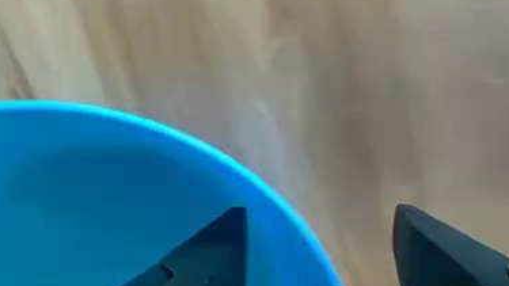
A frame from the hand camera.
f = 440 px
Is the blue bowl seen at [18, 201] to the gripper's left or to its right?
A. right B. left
B
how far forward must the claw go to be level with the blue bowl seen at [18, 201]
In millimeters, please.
10 mm
